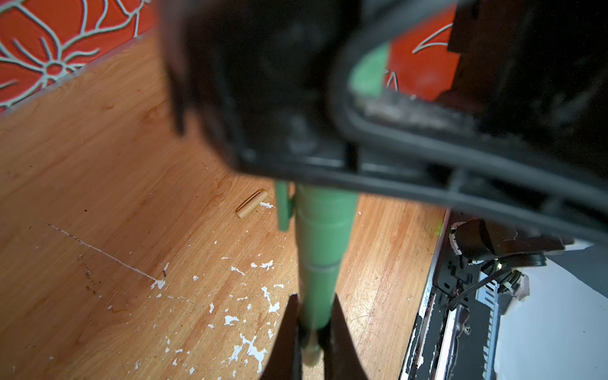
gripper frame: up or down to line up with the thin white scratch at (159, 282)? down
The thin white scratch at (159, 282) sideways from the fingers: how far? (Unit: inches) 8.0 left
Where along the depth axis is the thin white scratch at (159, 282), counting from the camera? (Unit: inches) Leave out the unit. 11.4
